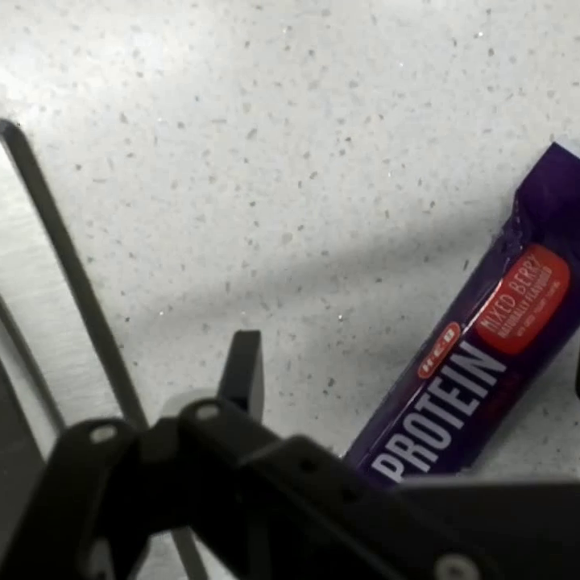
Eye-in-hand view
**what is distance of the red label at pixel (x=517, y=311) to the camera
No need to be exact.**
7 inches

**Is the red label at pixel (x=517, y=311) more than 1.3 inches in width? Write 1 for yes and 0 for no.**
0

